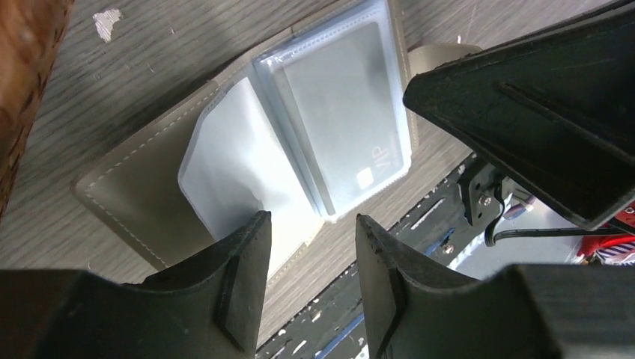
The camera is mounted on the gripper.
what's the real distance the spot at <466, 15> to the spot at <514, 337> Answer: 206 mm
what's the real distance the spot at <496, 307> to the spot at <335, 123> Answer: 123 mm
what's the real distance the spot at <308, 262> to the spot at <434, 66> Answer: 143 mm
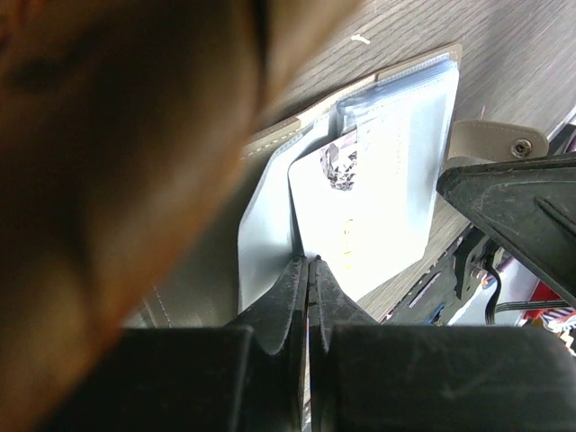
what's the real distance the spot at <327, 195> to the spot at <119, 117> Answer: 76 mm
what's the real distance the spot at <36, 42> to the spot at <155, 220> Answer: 47 mm
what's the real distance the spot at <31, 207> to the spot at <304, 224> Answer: 83 mm
